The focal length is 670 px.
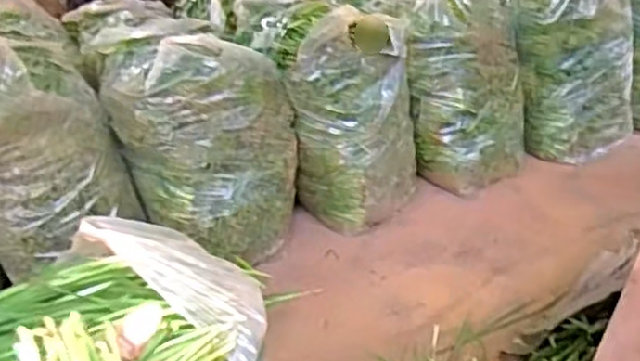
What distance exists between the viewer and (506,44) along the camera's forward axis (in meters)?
1.66

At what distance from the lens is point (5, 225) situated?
1.31 metres

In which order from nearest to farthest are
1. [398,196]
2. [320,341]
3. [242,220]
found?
1. [320,341]
2. [242,220]
3. [398,196]

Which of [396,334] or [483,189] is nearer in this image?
[396,334]

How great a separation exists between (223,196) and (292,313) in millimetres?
289

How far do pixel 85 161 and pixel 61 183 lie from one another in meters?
0.06

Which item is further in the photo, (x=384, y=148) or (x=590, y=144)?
(x=590, y=144)

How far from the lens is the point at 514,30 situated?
1.66 meters

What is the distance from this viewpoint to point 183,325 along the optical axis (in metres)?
0.61

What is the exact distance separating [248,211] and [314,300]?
0.779 ft

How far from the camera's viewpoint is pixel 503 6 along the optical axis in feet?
5.54

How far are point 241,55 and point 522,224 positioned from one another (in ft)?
2.45

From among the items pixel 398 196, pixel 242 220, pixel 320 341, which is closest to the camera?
pixel 320 341

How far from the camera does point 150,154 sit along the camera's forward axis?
141.1 centimetres

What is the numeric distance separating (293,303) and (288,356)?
0.15 m

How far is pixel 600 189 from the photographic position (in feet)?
5.38

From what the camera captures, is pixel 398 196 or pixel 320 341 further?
pixel 398 196

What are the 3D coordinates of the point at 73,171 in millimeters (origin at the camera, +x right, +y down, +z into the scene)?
(-473, -20, 1351)

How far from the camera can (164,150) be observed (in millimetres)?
1397

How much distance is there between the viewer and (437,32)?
5.117 ft

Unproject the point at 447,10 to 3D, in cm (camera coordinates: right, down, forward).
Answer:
(30.0, -40.0, 154.8)

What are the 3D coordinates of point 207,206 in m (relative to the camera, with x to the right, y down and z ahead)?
(-0.232, 0.053, 1.435)

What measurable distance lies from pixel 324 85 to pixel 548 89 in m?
0.63
